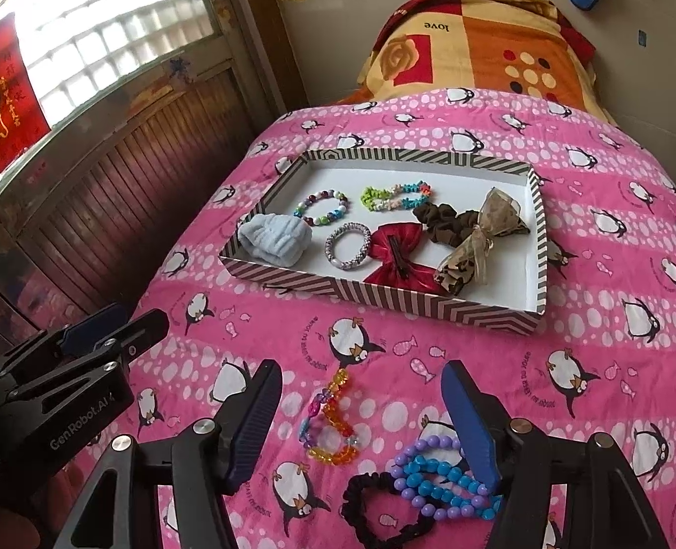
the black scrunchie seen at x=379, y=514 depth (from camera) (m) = 0.160
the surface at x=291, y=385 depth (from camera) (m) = 0.243
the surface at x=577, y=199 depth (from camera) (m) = 0.299
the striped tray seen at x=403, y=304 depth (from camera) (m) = 0.248
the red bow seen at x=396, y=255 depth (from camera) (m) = 0.279
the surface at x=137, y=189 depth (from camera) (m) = 0.461
